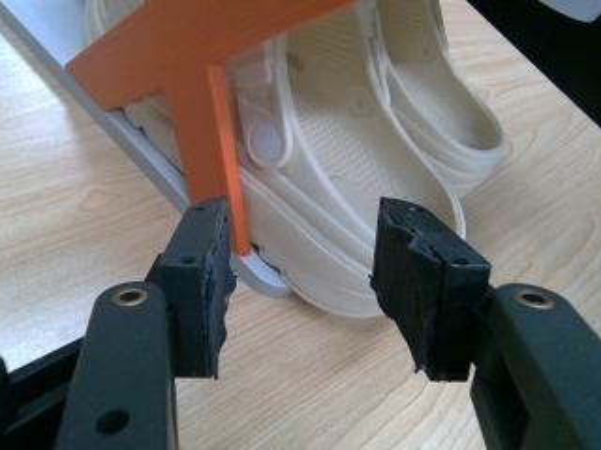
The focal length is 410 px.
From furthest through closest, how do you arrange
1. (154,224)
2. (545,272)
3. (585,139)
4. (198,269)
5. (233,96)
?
1. (585,139)
2. (545,272)
3. (154,224)
4. (233,96)
5. (198,269)

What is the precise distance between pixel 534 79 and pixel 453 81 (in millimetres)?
328

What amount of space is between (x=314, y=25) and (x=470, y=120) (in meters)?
0.126

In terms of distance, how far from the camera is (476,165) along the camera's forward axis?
9.82 inches

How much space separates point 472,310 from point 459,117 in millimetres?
238

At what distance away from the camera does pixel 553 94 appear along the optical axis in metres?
0.543

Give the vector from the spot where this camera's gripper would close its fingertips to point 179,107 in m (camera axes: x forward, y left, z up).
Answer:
(0.062, 0.053, 0.053)

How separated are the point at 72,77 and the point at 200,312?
0.202 meters

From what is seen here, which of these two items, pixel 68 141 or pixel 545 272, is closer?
pixel 68 141

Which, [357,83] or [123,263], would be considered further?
[357,83]

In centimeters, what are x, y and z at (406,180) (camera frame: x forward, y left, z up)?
(22.1, -5.5, 2.3)

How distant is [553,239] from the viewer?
1.179 feet

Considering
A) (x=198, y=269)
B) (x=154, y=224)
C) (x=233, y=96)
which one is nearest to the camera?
(x=198, y=269)

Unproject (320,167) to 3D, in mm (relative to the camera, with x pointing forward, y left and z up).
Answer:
(174, -8, 24)

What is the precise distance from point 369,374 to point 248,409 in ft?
0.224

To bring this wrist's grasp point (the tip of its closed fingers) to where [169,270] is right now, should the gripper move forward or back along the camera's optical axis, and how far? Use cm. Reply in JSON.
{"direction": "back", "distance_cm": 3.7}

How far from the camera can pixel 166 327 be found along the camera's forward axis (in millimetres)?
64

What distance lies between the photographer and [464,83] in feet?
0.952

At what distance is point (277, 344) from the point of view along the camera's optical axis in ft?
0.649

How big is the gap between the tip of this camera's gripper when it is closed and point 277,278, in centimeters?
9.7

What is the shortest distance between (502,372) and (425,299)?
1.7 cm

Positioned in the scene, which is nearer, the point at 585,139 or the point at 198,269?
the point at 198,269

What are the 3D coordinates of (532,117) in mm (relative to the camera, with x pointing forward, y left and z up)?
(478, -257, 121)

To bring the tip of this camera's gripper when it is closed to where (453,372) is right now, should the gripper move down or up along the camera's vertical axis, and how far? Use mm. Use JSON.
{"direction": "down", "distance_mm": 27}

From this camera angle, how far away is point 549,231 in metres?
0.363

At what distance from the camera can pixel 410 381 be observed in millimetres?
221

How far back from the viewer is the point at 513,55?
22.15 inches
